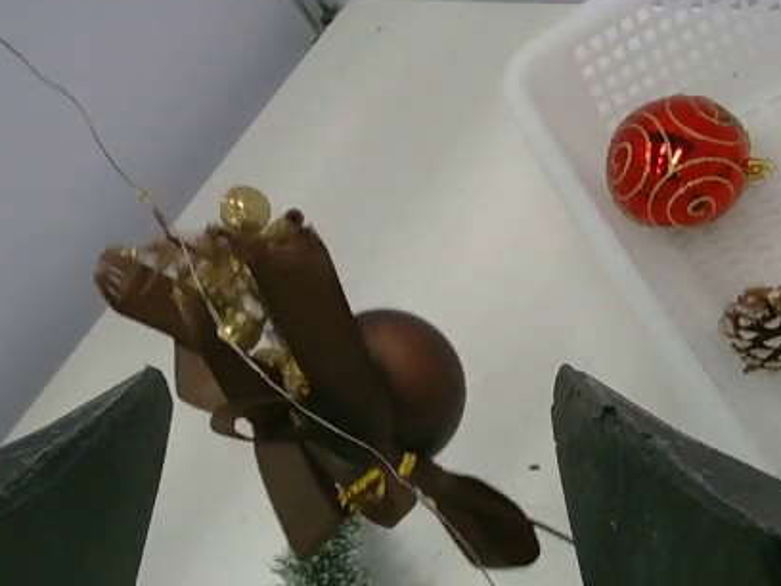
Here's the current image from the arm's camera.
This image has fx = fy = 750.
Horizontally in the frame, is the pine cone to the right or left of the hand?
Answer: right
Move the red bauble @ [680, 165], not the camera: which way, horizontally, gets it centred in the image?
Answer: left
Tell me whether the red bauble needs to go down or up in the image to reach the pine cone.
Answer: down
